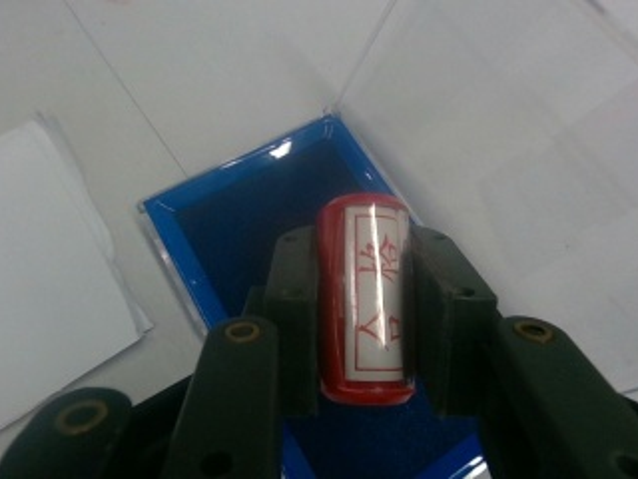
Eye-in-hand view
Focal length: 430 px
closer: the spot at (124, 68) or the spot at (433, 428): The spot at (433, 428).
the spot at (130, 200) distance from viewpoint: 174 mm.
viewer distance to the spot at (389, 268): 89 mm.
